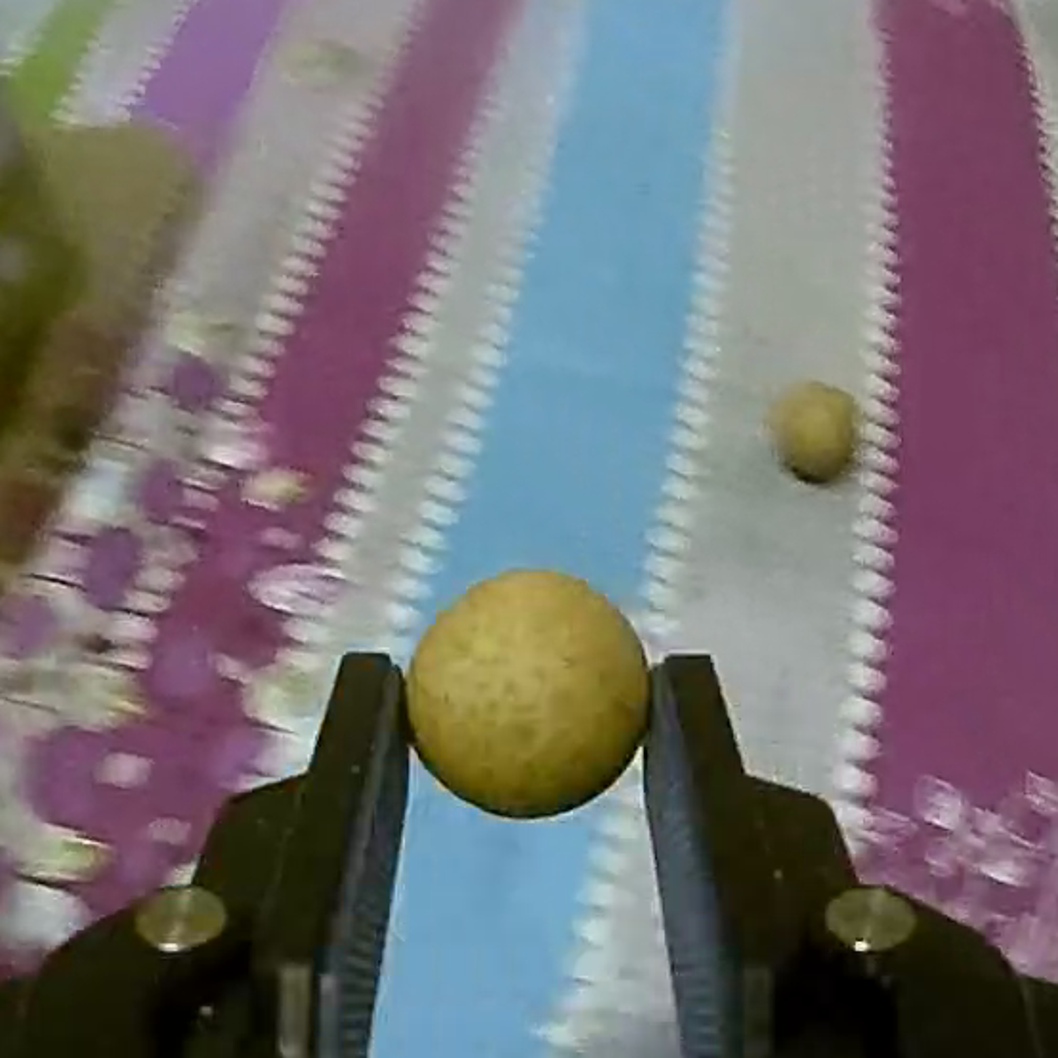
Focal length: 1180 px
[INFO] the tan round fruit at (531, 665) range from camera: 11 centimeters
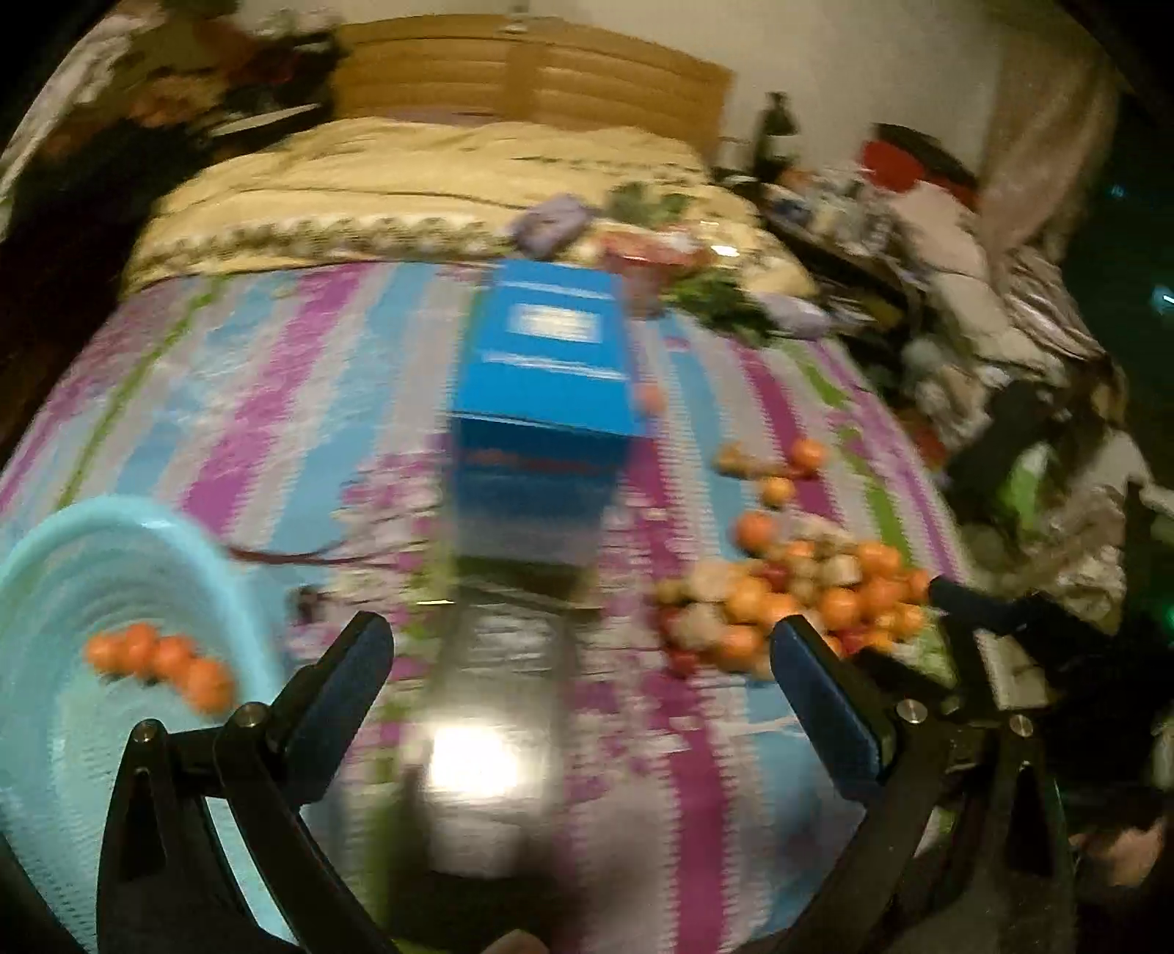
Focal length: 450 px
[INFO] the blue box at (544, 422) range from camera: 18 centimeters
